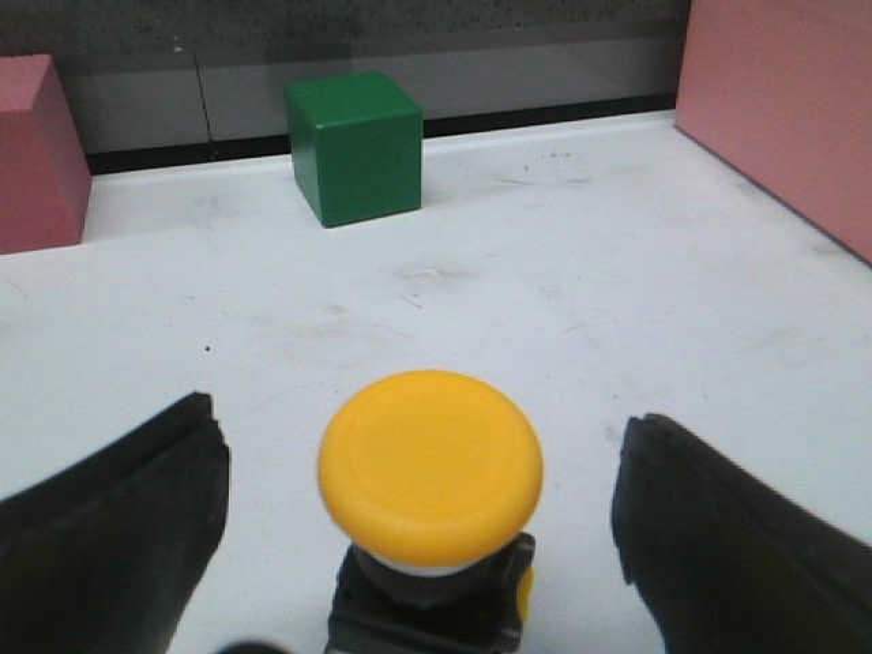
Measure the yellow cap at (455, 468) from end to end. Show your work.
Real span ≈ 3.6 cm
Endpoints: (319, 468), (541, 468)
Span in pixels = 541 - 319 = 222 px
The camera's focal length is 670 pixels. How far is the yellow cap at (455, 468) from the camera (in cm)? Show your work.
Depth = focal length · real span / span in pixels = 670 · 3.6 / 222 = 10.9 cm
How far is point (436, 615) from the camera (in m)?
0.125
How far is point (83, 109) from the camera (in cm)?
32.3
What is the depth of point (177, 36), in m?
0.308
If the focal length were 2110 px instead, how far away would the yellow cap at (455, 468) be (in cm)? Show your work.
Depth = focal length · real span / span in pixels = 2110 · 3.6 / 222 = 34.2 cm
